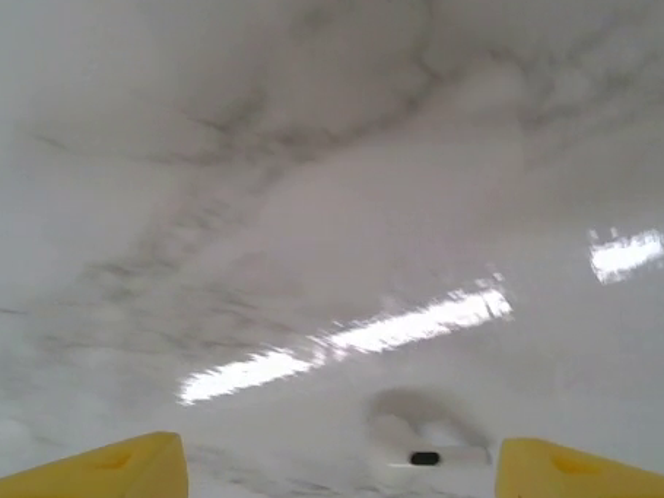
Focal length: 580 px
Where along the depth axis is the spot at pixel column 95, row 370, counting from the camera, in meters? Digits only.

0.166

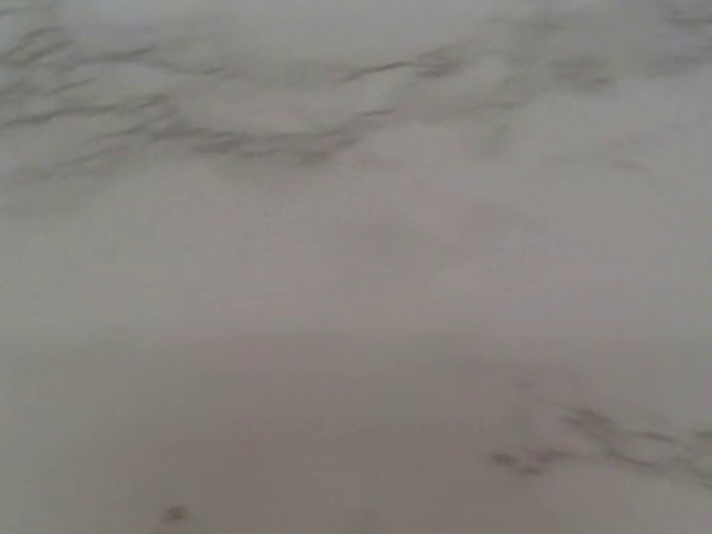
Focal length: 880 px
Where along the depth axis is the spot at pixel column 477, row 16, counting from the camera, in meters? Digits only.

0.241

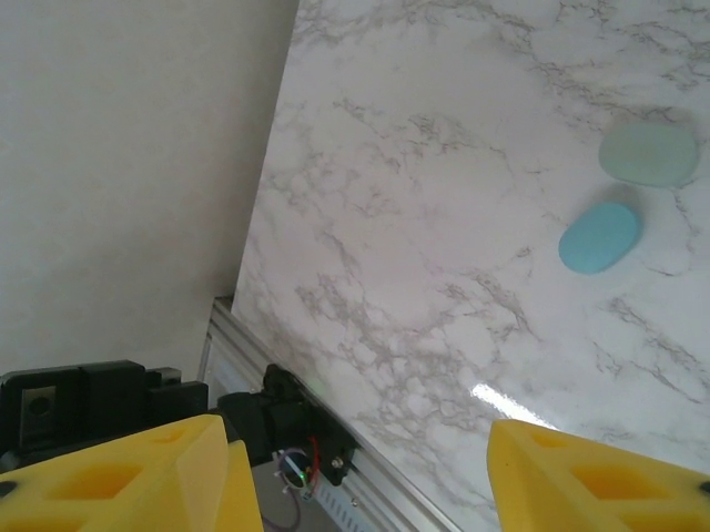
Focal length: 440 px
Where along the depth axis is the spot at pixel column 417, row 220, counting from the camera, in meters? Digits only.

0.477

